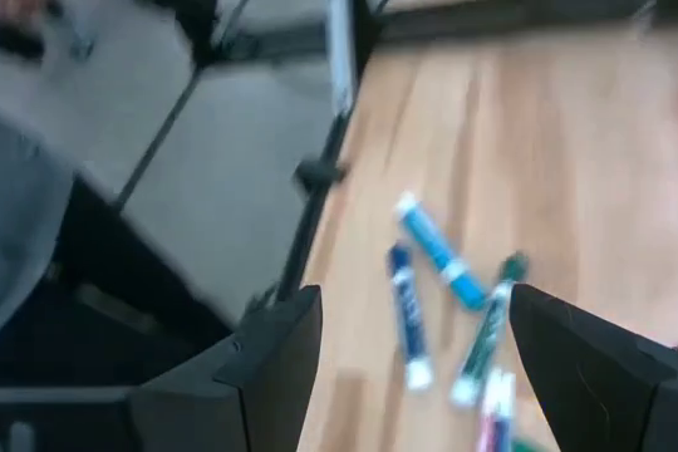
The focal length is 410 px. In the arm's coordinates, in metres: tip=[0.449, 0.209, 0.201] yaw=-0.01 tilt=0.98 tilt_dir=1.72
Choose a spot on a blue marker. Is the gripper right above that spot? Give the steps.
Blue marker: pixel (416, 220)
Spot straight below the gripper: (462, 422)
Error right in the image ~ -0.021 m
Error up in the image ~ 0.161 m
Image right, in the arm's axes = (cos(yaw), sin(yaw)) = (cos(-0.01), sin(-0.01)) = (1.000, -0.010)
Image up, in the arm's axes = (-sin(yaw), cos(yaw)) = (0.010, 1.000)
Move = error right * image right + error up * image up = -0.021 * (1.000, -0.010) + 0.161 * (0.010, 1.000) = (-0.019, 0.161) m
Goal = tip + move = (0.449, 0.209) + (-0.019, 0.161) = (0.430, 0.370) m
Length of the move = sqrt((-0.019)**2 + 0.161**2) = 0.162 m
Lined up (within 0.02 m)? 0.162 >= 0.02, so no
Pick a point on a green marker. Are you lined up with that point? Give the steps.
Green marker: pixel (468, 384)
Spot straight below the gripper: (462, 422)
Error right in the image ~ 0.008 m
Error up in the image ~ 0.021 m
Image right, in the arm's axes = (cos(yaw), sin(yaw)) = (cos(-0.01), sin(-0.01)) = (1.000, -0.010)
Image up, in the arm's axes = (-sin(yaw), cos(yaw)) = (0.010, 1.000)
Move = error right * image right + error up * image up = 0.008 * (1.000, -0.010) + 0.021 * (0.010, 1.000) = (0.008, 0.021) m
Goal = tip + move = (0.449, 0.209) + (0.008, 0.021) = (0.457, 0.230) m
Length of the move = sqrt(0.008**2 + 0.021**2) = 0.022 m
Lined up (within 0.02 m)? 0.022 >= 0.02, so no
